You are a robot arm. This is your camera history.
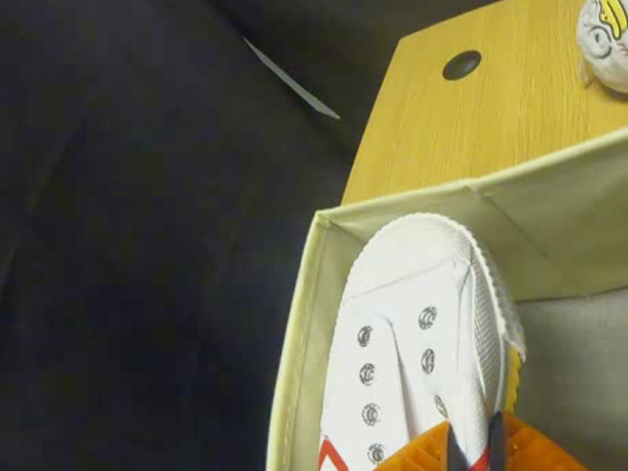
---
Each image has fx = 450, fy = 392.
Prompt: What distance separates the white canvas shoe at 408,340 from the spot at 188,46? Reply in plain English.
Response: The distance is about 82.9 centimeters.

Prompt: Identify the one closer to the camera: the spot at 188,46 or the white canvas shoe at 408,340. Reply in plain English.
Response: Should be the white canvas shoe at 408,340.

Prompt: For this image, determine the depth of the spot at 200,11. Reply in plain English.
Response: Estimated at 78.6 centimeters.

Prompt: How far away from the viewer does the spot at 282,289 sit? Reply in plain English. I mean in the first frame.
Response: Looks like 91.3 centimeters.

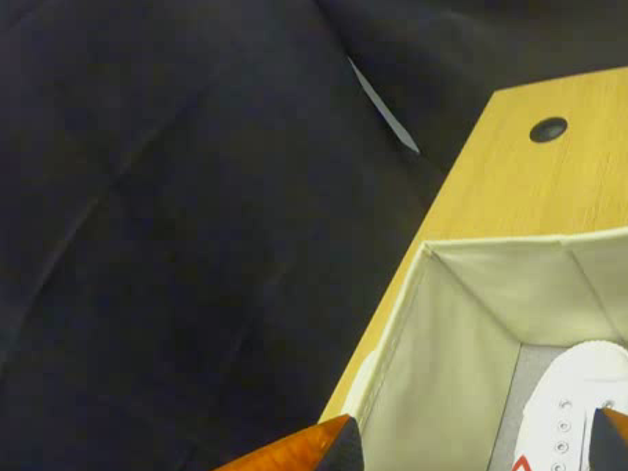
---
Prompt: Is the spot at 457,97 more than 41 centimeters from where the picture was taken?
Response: Yes

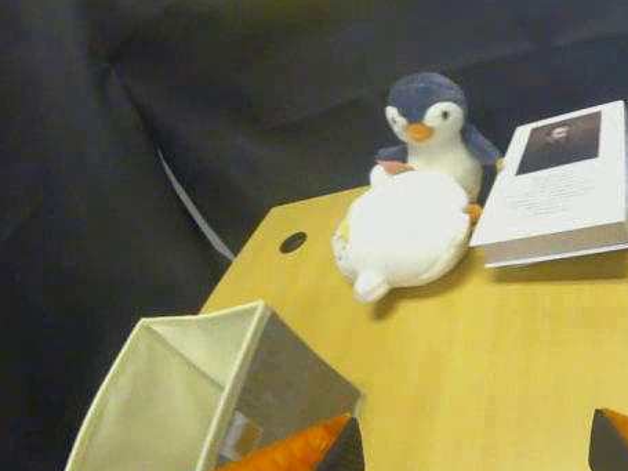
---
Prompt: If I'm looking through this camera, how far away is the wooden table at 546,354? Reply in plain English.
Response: Roughly 36.1 centimeters from the viewpoint.

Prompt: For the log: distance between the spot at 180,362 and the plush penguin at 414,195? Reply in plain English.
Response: Around 34.5 centimeters, point to point.

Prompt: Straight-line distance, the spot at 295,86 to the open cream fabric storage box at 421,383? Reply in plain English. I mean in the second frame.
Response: Looks like 76.1 centimeters.

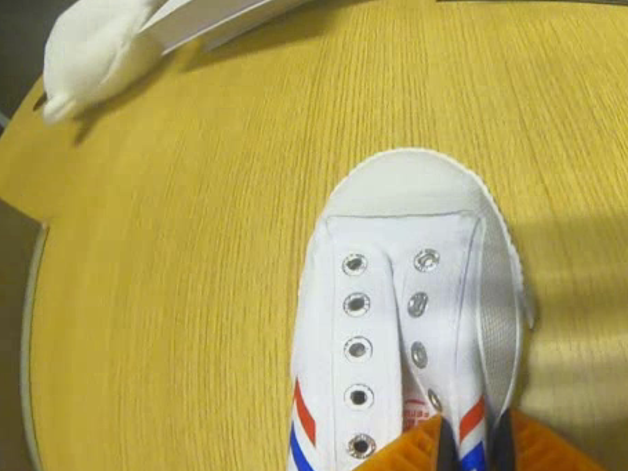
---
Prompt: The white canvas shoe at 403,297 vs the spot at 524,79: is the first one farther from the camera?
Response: No

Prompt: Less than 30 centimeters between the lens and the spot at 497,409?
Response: Yes

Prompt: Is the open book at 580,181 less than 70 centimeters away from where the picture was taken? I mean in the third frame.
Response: Yes

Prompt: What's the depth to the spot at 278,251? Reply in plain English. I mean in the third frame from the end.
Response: Roughly 88.4 centimeters from the viewpoint.

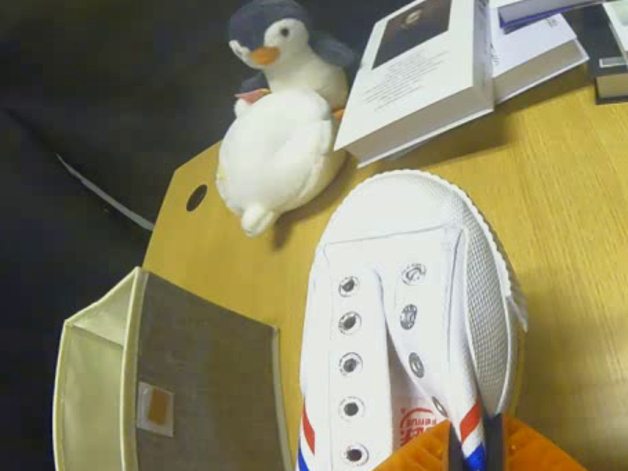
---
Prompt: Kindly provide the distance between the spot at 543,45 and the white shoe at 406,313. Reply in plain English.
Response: It's about 35.6 centimeters.

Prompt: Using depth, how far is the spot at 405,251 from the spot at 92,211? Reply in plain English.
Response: About 115.1 centimeters, straight-line.

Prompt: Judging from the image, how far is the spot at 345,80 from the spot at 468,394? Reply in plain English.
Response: Estimated: 53.4 centimeters.

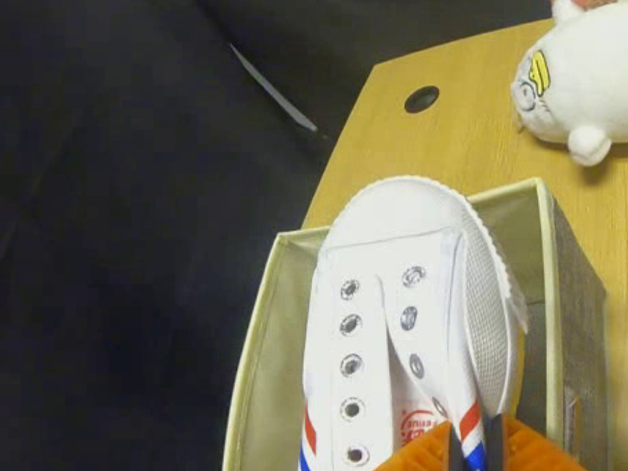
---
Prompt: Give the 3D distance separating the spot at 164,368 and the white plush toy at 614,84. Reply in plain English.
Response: 90.2 centimeters

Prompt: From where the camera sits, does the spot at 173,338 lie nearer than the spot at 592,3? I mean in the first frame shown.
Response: No

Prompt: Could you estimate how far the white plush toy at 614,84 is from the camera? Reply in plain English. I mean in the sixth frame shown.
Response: About 29.0 centimeters.

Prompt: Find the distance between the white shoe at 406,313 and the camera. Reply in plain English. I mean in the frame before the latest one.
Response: The white shoe at 406,313 sits about 15.4 centimeters away.

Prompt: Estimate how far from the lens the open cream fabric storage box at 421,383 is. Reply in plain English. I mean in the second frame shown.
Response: Its depth is about 25.5 centimeters.

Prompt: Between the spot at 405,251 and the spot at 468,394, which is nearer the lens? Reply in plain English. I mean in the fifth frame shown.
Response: The spot at 468,394 sits closer.

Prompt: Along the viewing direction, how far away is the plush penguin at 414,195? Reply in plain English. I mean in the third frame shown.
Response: Roughly 50.7 centimeters.

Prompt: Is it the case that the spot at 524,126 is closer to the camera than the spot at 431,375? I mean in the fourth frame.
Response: No

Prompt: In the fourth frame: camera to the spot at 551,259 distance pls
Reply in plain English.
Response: Somewhere near 17.7 centimeters.

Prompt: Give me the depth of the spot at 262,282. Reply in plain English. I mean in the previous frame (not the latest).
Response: The spot at 262,282 sits about 54.2 centimeters away.

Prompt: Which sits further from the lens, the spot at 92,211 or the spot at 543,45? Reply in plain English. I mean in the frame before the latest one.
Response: The spot at 92,211 is further.

